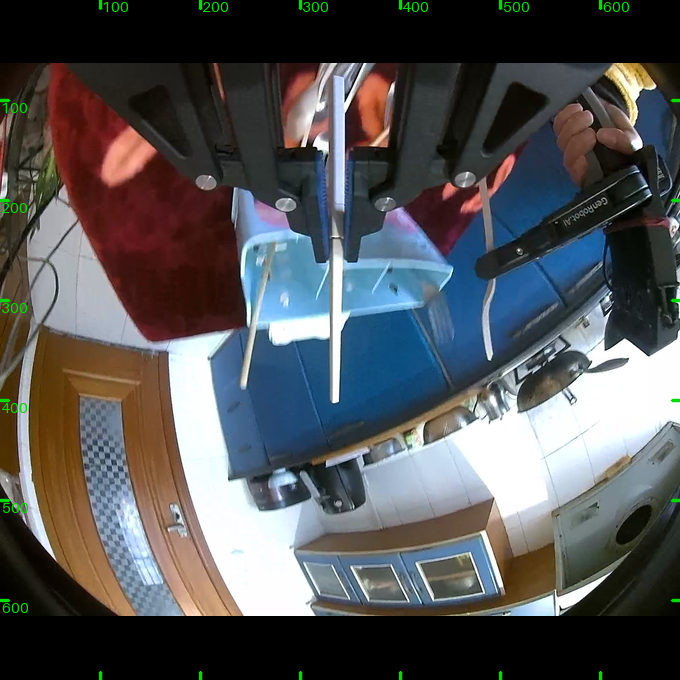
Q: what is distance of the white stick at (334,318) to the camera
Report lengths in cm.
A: ~13.4 centimeters
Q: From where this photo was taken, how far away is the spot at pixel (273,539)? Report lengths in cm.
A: ~108.0 centimeters
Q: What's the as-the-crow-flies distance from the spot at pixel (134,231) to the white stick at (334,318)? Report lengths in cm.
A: ~25.8 centimeters
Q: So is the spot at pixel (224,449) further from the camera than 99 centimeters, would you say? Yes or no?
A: Yes
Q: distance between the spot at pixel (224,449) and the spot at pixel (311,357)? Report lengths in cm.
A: ~87.9 centimeters
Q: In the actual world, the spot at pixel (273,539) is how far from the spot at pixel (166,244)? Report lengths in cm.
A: ~160.9 centimeters
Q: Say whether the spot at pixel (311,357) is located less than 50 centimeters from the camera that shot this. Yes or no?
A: No
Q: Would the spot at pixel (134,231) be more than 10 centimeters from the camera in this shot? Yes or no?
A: Yes
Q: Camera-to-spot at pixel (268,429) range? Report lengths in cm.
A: ~106.7 centimeters
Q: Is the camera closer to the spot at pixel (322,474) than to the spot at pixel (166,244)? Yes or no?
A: No
